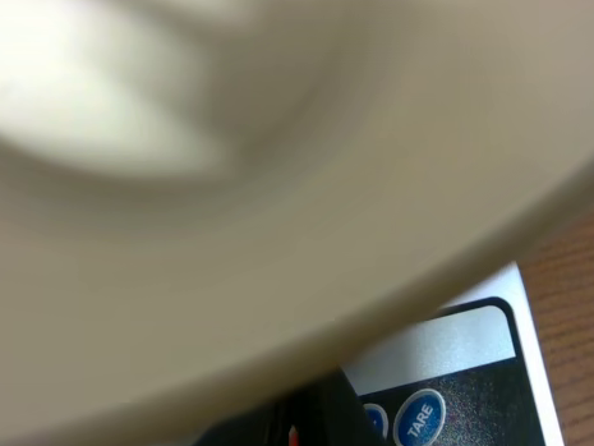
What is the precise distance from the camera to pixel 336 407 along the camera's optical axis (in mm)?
68

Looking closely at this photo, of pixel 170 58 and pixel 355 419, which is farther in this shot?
pixel 170 58

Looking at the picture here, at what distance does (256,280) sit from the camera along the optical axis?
0.11 metres

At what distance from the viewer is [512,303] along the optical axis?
3.96 inches

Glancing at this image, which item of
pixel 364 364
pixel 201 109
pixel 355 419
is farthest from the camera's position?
pixel 201 109

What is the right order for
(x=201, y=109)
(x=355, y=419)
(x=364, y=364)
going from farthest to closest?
1. (x=201, y=109)
2. (x=364, y=364)
3. (x=355, y=419)

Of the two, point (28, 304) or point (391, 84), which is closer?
point (28, 304)

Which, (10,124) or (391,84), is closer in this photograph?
(10,124)

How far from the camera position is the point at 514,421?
9.7 cm

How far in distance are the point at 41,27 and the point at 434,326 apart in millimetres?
124

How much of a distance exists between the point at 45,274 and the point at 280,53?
8.9 cm

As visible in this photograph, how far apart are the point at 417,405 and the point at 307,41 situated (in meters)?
0.11

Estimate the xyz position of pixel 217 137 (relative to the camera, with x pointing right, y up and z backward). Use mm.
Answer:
(-22, 24, -118)

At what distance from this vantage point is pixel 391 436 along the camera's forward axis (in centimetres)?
9.5

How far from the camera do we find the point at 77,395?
0.317ft

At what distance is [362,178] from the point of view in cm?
12.3

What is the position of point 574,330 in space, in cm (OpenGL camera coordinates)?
(8.1, -3.1, -12.0)

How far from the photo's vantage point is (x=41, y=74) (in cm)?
10.7

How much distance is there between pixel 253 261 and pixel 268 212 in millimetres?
15

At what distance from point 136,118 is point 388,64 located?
0.08m

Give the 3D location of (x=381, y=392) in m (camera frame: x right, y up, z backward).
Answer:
(0.020, -0.039, -0.096)

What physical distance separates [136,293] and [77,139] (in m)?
0.04

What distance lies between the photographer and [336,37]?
12.8 cm
